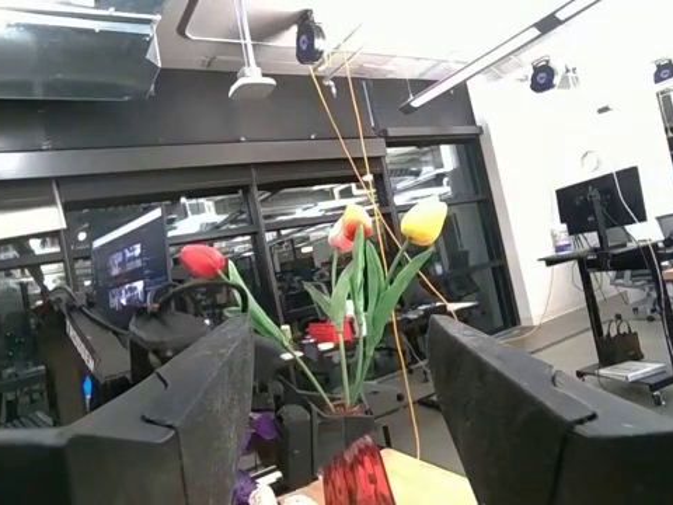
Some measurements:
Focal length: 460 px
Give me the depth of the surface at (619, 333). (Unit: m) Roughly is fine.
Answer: 3.5 m from the camera.
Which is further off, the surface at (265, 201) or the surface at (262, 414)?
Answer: That's the surface at (265, 201).
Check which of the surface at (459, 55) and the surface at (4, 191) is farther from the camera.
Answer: The surface at (459, 55), by depth.
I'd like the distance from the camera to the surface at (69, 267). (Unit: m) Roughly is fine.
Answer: Roughly 3.2 m from the viewpoint.
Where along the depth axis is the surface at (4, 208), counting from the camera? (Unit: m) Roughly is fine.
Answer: The depth is 3.0 m.
